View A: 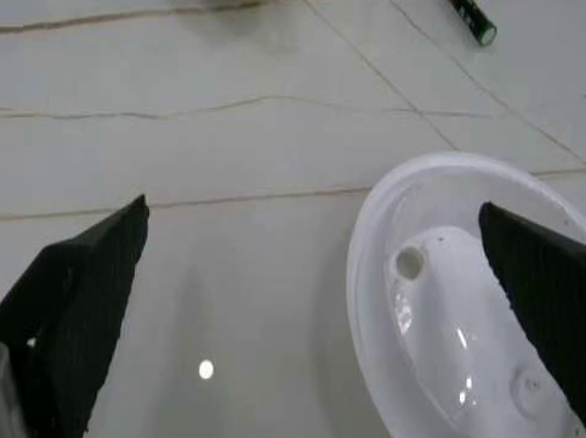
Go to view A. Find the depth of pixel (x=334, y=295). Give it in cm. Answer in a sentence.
That's 14.1 cm.
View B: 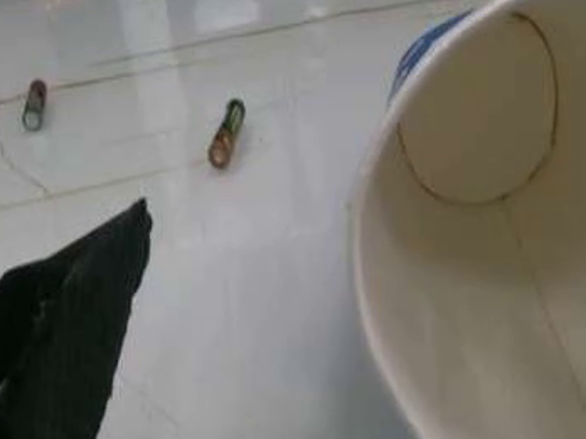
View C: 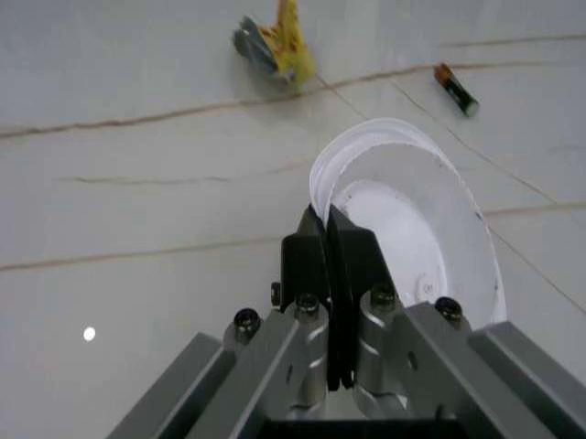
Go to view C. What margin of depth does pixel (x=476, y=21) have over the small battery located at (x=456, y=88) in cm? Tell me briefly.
Roughly 7.2 cm.
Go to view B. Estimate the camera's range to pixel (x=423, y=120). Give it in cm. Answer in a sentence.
I'd estimate 19.1 cm.
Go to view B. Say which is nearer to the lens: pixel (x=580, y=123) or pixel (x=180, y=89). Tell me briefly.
Going with pixel (x=580, y=123).
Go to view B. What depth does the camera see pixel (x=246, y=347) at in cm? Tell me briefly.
Roughly 17.2 cm.
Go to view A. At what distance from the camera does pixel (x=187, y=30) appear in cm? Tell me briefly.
About 20.2 cm from the camera.
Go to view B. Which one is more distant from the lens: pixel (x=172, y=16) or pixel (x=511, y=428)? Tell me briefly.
Pixel (x=172, y=16).
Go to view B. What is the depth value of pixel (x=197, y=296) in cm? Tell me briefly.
19.2 cm from the camera.
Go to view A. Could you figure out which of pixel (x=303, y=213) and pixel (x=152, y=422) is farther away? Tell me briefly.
Pixel (x=303, y=213), I'd say.
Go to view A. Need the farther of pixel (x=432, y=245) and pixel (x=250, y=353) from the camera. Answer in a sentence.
It's pixel (x=432, y=245).
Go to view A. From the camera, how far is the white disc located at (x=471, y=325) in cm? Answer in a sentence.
It's roughly 14.6 cm from the lens.
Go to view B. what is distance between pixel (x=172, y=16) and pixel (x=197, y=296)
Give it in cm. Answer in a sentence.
I'd say 29.5 cm.
